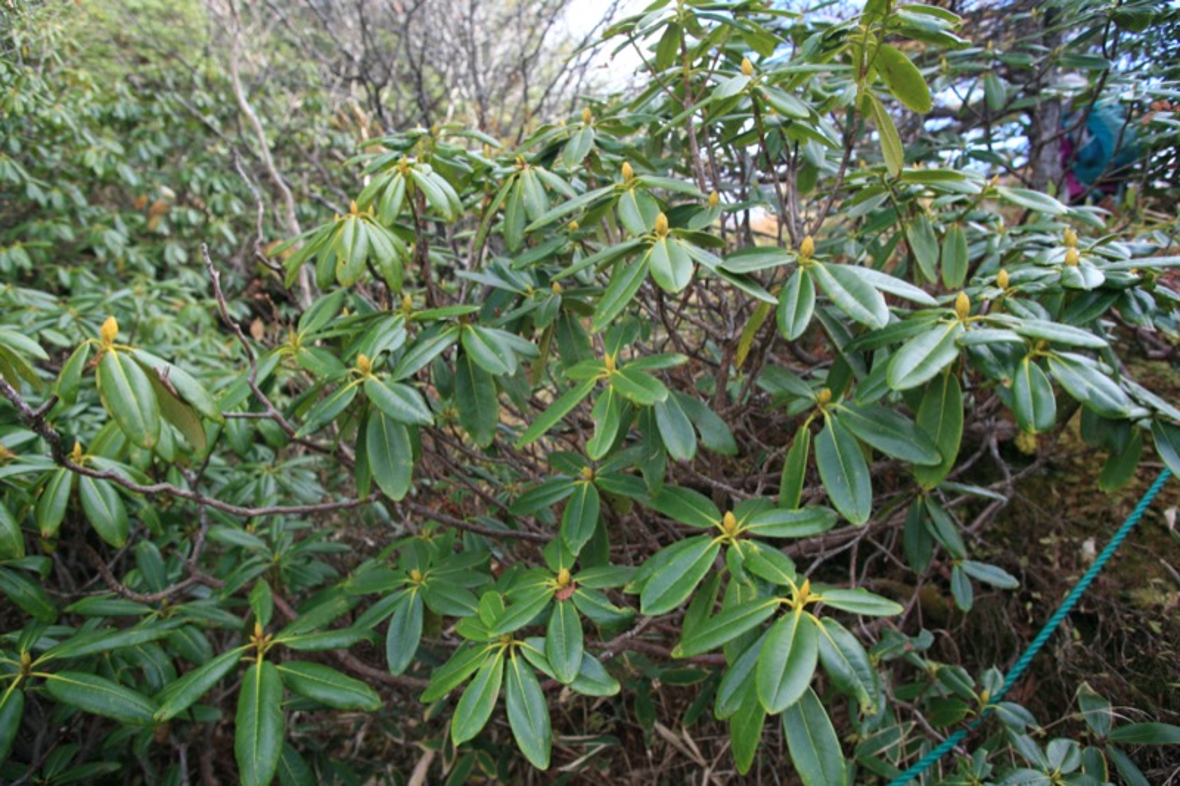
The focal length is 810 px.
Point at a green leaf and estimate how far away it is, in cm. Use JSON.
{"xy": [941, 426], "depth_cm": 77.9}
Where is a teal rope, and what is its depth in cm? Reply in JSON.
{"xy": [1040, 634], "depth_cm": 91.8}
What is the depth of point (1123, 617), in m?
1.109
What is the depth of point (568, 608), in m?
0.800
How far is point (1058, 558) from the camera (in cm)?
124.5
